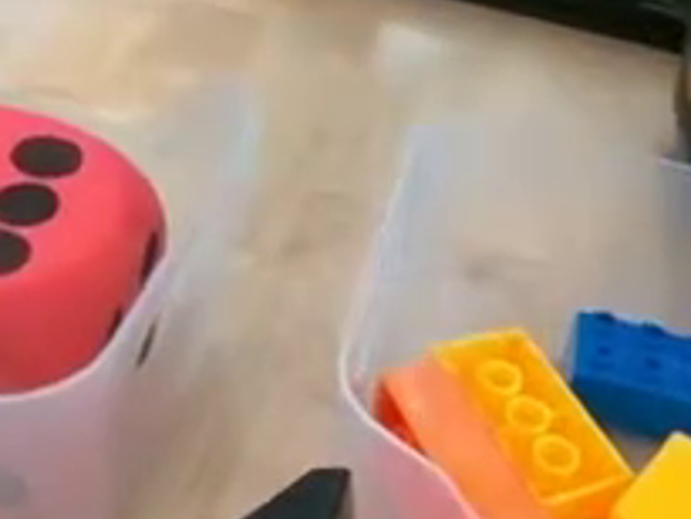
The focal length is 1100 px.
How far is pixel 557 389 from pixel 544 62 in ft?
0.87

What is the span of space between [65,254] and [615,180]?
17.7 centimetres

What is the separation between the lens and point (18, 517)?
251mm

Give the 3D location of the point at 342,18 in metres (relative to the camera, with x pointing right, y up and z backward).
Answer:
(0.000, 0.117, -0.541)

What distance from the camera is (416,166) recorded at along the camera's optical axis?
1.019ft

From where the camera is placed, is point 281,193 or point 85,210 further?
point 281,193

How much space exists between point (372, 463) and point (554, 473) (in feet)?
0.22

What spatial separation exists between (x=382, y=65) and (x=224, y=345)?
203 millimetres

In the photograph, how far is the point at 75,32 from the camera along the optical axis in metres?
0.49

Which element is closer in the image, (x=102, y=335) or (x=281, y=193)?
(x=102, y=335)

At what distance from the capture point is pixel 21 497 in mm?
246

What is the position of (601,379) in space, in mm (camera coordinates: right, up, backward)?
(80, -37, -332)

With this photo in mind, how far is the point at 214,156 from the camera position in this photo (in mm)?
323

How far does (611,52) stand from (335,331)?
0.897ft

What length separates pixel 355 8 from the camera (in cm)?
55.3

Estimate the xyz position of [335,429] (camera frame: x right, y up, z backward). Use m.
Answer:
(-0.002, -0.052, -0.332)

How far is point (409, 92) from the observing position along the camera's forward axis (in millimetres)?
495

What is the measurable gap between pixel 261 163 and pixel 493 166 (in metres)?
0.11

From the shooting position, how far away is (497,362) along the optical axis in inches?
12.79

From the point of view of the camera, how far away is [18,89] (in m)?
0.45
